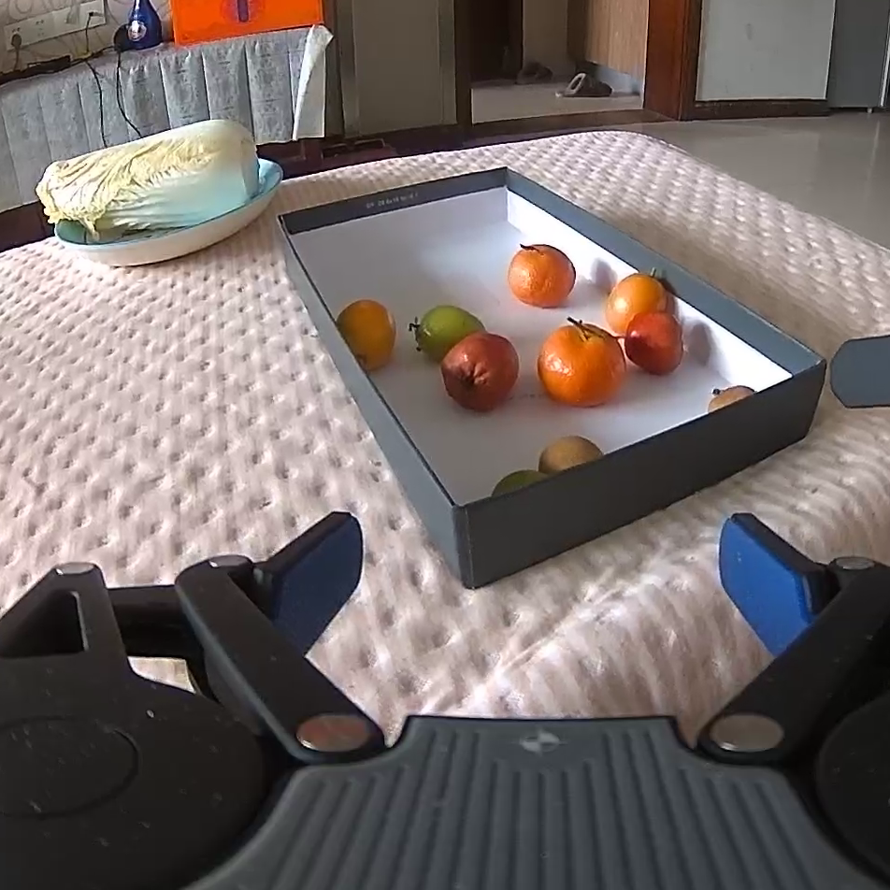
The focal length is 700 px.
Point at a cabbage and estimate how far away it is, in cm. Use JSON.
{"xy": [188, 174], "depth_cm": 47.4}
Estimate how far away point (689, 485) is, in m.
0.268
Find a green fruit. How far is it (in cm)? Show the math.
Location: (442, 326)
Edges: (417, 348), (468, 312)
Apparent size = sqrt((468 - 417)**2 + (348 - 312)**2) = 62 px
Physical size ~ 3.1 cm
Depth = focal length * physical size / apparent size = 700 * 3.1 / 62 = 35.0 cm
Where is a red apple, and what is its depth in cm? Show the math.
Location: (479, 372)
Edges: (454, 398), (510, 342)
Apparent size = sqrt((510 - 454)**2 + (398 - 342)**2) = 79 px
Physical size ~ 3.6 cm
Depth = focal length * physical size / apparent size = 700 * 3.6 / 79 = 31.9 cm
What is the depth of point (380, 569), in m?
0.242
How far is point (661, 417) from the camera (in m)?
0.318
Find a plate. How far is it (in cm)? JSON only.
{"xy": [157, 246], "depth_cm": 44.5}
